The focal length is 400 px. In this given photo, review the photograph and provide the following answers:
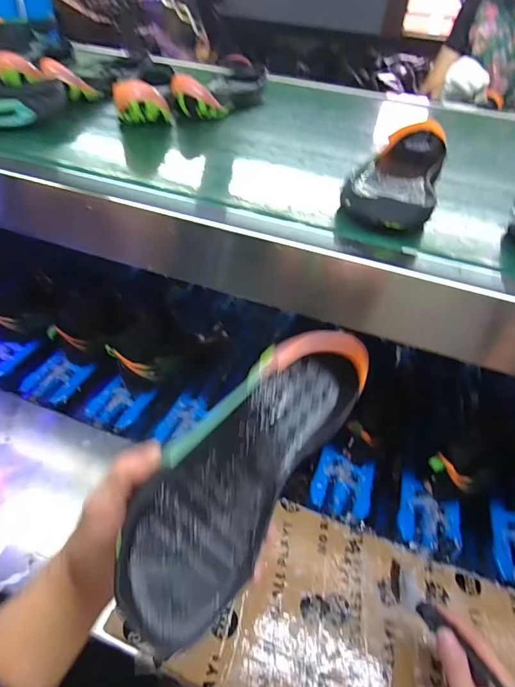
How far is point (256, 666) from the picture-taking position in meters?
0.455

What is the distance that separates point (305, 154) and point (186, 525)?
49.7 centimetres

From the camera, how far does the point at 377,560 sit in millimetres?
541

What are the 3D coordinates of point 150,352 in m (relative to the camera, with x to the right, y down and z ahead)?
(-0.207, 0.018, 0.780)

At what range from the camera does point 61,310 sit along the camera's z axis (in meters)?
0.847

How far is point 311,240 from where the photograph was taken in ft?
1.325

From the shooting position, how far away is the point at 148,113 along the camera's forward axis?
590mm

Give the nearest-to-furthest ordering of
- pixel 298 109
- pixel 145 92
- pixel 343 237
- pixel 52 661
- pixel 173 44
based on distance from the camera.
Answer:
pixel 52 661 < pixel 343 237 < pixel 145 92 < pixel 298 109 < pixel 173 44

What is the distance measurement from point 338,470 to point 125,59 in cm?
89.1

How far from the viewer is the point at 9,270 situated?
31.20 inches

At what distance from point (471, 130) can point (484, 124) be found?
0.193ft

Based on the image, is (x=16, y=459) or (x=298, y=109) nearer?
(x=16, y=459)

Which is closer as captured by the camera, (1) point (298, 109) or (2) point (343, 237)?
(2) point (343, 237)

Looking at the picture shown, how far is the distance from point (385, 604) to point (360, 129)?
2.340ft

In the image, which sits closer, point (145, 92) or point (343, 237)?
point (343, 237)

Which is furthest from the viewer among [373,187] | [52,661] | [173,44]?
[173,44]

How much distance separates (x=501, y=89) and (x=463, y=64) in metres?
0.248

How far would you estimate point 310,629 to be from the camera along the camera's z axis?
482 millimetres

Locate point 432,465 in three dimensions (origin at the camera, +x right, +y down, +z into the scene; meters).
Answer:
(0.258, 0.180, 0.598)

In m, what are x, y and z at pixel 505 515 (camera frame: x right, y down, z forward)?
(0.401, 0.278, 0.654)

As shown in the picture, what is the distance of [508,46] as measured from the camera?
43.82 inches

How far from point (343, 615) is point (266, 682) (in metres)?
0.116

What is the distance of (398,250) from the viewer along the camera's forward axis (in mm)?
389
